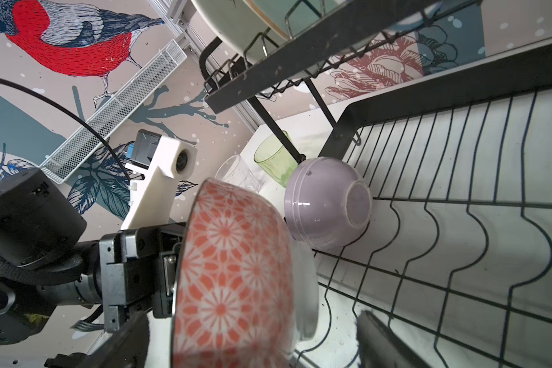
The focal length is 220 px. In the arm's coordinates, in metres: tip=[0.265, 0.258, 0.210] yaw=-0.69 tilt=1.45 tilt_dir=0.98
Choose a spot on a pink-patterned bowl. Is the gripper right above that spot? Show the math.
Pink-patterned bowl: pixel (233, 336)
Going straight down, the gripper lands: below the image
Offset right in the image ≈ 0.005 m
Offset up in the image ≈ -0.013 m, after correcting for the viewing angle (in raw pixels, the point is above the landing spot)
Image right, in the arm's axes = (cos(yaw), sin(yaw)) = (cos(-0.69), sin(-0.69)) = (0.771, -0.637)
Image up, in the arm's axes = (-sin(yaw), cos(yaw)) = (0.637, 0.771)
Move = offset right × image right + offset up × image up = 0.005 × (0.771, -0.637) + (-0.013) × (0.637, 0.771) = (-0.004, -0.013) m
Goal = tip + move = (0.265, 0.258) + (-0.004, -0.013) = (0.261, 0.245) m
Distance to move = √((-0.004)² + (-0.013)²) = 0.014 m
Lined up (within 0.02 m)? 0.014 < 0.02, so yes
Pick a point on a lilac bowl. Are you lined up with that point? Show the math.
Lilac bowl: pixel (328, 194)
Going straight down, the gripper lands: below the image
Offset right in the image ≈ 0.039 m
Offset up in the image ≈ 0.148 m
Image right, in the arm's axes = (cos(yaw), sin(yaw)) = (cos(-0.69), sin(-0.69)) = (0.771, -0.637)
Image up, in the arm's axes = (-sin(yaw), cos(yaw)) = (0.637, 0.771)
Move = offset right × image right + offset up × image up = 0.039 × (0.771, -0.637) + 0.148 × (0.637, 0.771) = (0.124, 0.089) m
Goal = tip + move = (0.265, 0.258) + (0.124, 0.089) = (0.389, 0.347) m
Distance to move = √(0.124² + 0.089²) = 0.153 m
Lined up (within 0.02 m)? 0.153 ≥ 0.02, so no
